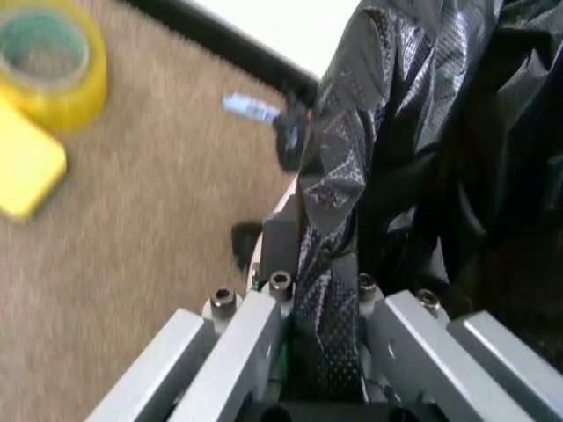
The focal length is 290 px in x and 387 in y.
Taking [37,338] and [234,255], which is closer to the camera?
[37,338]

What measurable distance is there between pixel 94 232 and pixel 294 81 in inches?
13.88

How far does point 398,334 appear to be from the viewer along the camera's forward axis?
0.078 metres

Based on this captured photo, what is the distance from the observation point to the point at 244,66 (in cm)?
48.3

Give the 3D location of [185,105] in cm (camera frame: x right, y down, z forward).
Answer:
(-14.7, -12.3, 42.8)

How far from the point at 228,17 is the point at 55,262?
33.6 centimetres

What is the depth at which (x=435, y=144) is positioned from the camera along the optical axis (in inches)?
4.93

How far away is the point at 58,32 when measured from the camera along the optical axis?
1.138ft

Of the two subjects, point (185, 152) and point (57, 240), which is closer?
point (57, 240)

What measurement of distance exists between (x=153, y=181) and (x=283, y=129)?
0.738ft

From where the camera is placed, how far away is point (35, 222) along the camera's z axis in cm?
30.6

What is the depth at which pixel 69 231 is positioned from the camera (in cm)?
31.7

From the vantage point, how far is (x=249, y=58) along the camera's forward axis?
1.558 feet

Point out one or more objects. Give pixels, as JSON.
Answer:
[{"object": "garbage bag", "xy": [388, 115]}]

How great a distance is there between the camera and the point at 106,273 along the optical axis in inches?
12.68

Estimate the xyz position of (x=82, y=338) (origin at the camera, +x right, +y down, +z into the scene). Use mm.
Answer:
(-210, 98, 295)

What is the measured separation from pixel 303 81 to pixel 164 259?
32.1 cm

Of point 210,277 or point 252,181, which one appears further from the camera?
point 252,181
